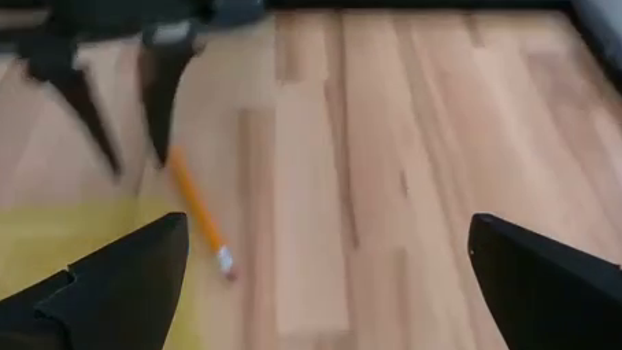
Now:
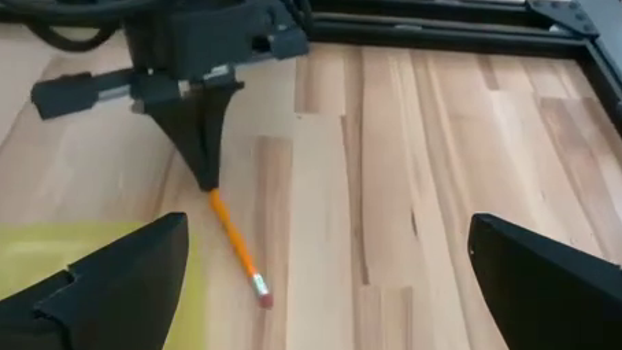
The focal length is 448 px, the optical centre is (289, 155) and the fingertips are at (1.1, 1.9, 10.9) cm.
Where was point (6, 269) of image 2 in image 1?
out of view
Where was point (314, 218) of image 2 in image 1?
[300, 187]
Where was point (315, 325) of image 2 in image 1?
[307, 292]
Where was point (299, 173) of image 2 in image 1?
[282, 142]
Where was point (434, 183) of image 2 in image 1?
[423, 143]
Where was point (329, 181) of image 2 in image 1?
[314, 148]
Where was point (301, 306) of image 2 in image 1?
[291, 275]
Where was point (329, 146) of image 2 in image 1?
[312, 112]
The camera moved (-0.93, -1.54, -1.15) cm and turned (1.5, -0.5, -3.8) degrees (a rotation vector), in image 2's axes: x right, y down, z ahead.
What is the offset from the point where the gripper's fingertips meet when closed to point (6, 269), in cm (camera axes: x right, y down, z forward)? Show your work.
Same point in image 1: out of view, so can't triangulate
Estimated depth ≈ 28.2 cm
Right of the camera ≈ -18.0 cm
Down from the camera ≈ 7.3 cm
From the fingertips = (right, down, depth) - fingertips = (-18.0, 7.3, 28.2) - (1.1, 1.9, 10.9) = (-19.1, 5.4, 17.3) cm
Between the fingers? no
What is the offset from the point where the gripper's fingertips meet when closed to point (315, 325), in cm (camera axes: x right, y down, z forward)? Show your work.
Same point in image 1: (307, 292)
Lens distortion: small
Corrected for the turn = (307, 292) rotated by (-1.5, 0.5, 3.8) degrees = (301, 306)
Parallax in y = 306 - 325 = -19 px
Pixels from centre = 306 - 155 = 151 px
Depth = (focal length · move down - pixels from centre · move ahead) / parallax = (448 · (-1.54) - 151 · (-1.15)) / (-19) = (-689.92 - (-173.65)) / (-19) = -516.27 / (-19) = 27.2 cm
Right of the camera = (x - centre x) · depth / focal length = (315 - 289) · 27.2 / 448 = 1.6 cm
Down from the camera = (y - centre y) · depth / focal length = (325 - 155) · 27.2 / 448 = 10.3 cm
From the fingertips = (right, down, depth) - fingertips = (1.6, 10.3, 27.2) - (1.1, 1.9, 10.9) = (0.5, 8.4, 16.3) cm
Between the fingers? no
